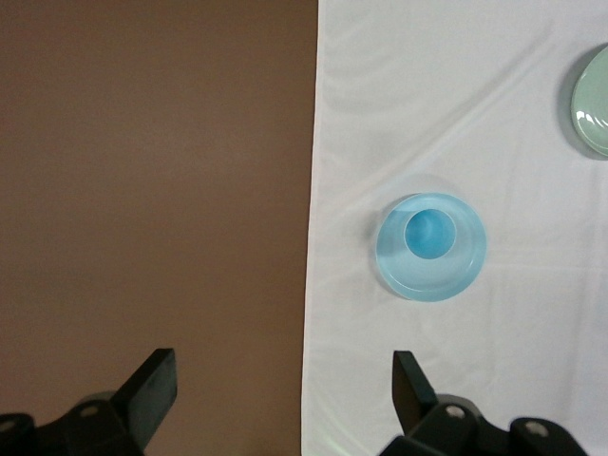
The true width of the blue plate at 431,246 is 18.5 centimeters.
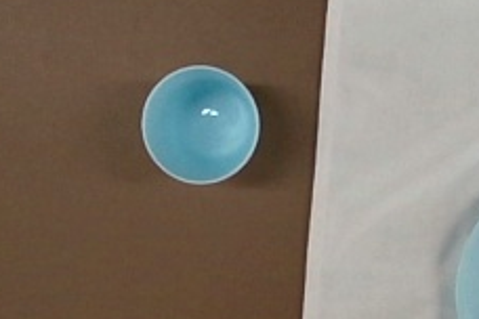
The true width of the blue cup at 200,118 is 8.6 centimeters.
